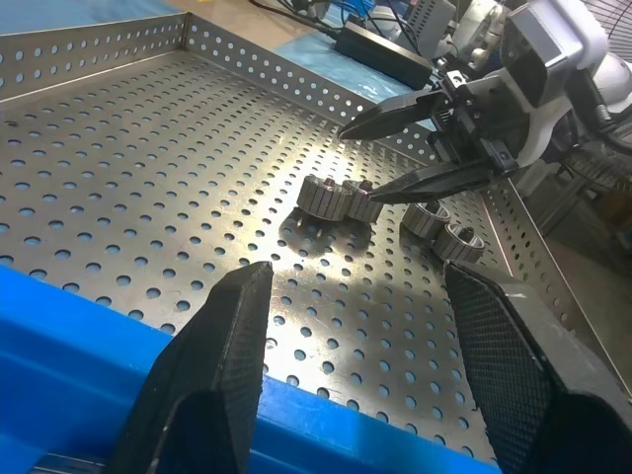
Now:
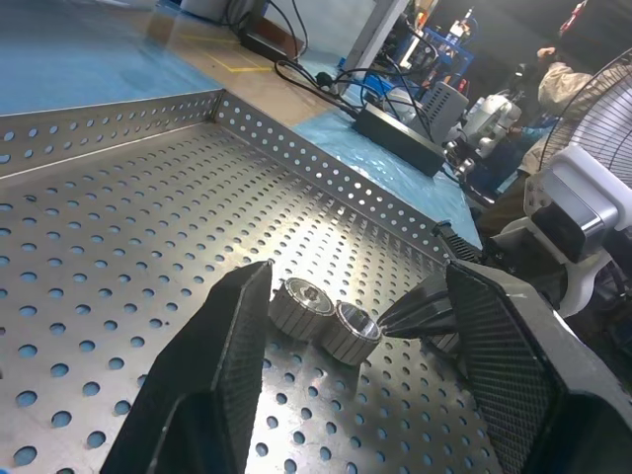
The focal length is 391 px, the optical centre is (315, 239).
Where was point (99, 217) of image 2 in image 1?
[80, 138]
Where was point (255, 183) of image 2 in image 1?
[235, 105]
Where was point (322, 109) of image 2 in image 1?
[301, 33]
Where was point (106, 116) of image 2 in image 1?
[69, 41]
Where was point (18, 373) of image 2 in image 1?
[26, 262]
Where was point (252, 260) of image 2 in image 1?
[235, 168]
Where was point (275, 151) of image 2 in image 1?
[251, 73]
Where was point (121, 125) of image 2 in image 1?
[89, 53]
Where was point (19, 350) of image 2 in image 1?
[24, 244]
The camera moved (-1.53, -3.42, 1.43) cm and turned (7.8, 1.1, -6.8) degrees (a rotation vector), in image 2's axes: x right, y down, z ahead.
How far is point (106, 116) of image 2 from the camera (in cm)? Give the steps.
Match in image 1: (69, 41)
Lens distortion: small
With the camera's turn undone = (69, 41) rotated by (-7.8, -1.1, 6.8) degrees = (95, 76)
Shift in y = 76 − 116 = -40 px
Pixels from centre = 76 − 239 = -163 px
Depth = (focal length × move down − pixels from centre × move ahead) ÷ shift = (391 × (-3.42) − (-163) × 1.43) ÷ (-40) = (-1337.22 − (-233.09)) ÷ (-40) = -1104.13 ÷ (-40) = 27.6 cm
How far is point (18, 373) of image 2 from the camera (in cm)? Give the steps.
Match in image 1: (26, 262)
Lens distortion: small
With the camera's turn undone = (26, 262) rotated by (-7.8, -1.1, 6.8) degrees = (7, 281)
Shift in y = 281 − 373 = -92 px
Pixels from centre = 281 − 239 = 42 px
Depth = (focal length × move down − pixels from centre × move ahead) ÷ shift = (391 × (-3.42) − 42 × 1.43) ÷ (-92) = (-1337.22 − 60.06) ÷ (-92) = -1397.28 ÷ (-92) = 15.2 cm
